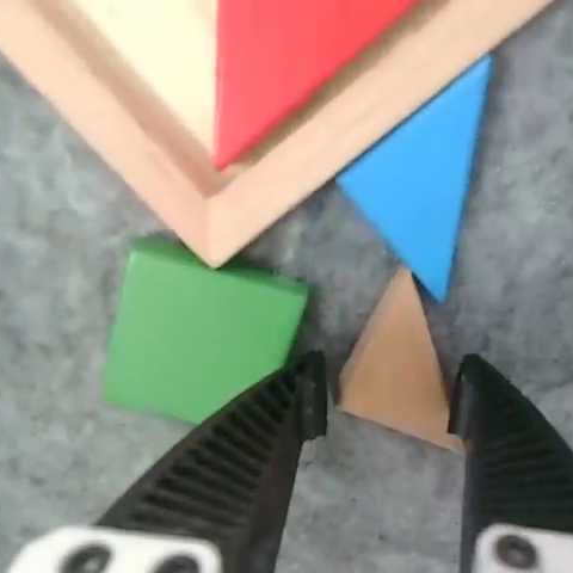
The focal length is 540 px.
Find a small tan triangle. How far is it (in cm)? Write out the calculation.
Position in the image: (396, 367)
Edge pixels: (338, 384), (437, 357)
Apparent size = √((437 - 338)² + (384 - 357)²) = 103 px
True size ≈ 2.4 cm
Distance = focal length × true size / apparent size = 540 × 2.4 / 103 = 12.6 cm
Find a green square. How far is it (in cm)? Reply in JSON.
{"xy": [204, 347], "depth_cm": 11.4}
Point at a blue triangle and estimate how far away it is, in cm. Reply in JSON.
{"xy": [427, 190], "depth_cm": 10.5}
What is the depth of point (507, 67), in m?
0.107
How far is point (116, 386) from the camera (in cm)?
11.5
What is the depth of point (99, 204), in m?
0.111
